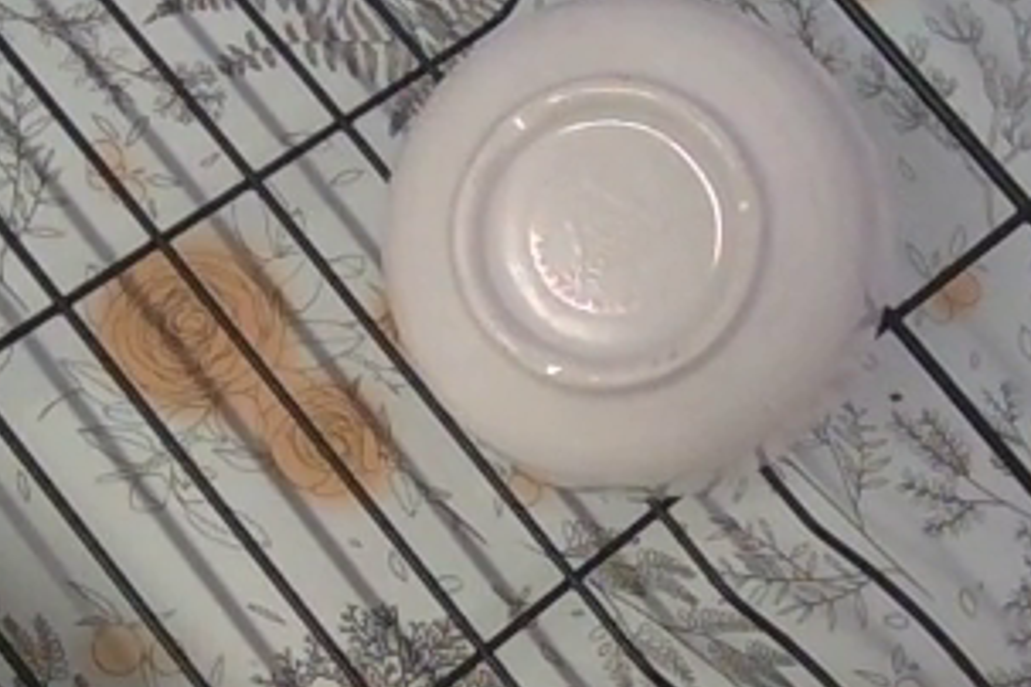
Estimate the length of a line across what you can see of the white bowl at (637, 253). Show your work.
Real span ≈ 10.0 cm
Edge pixels: (389, 239), (893, 239)
Span in the image = 893 − 389 = 504 px
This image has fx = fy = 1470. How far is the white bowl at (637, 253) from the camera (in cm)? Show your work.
Distance = focal length × real span ÷ span in the image = 1470 × 10.0 ÷ 504 = 29.2 cm
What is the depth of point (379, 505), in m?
0.34
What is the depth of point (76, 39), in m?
0.36
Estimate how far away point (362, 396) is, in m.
0.35
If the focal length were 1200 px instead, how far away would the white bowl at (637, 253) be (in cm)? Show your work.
Distance = focal length × real span ÷ span in the image = 1200 × 10.0 ÷ 504 = 23.8 cm
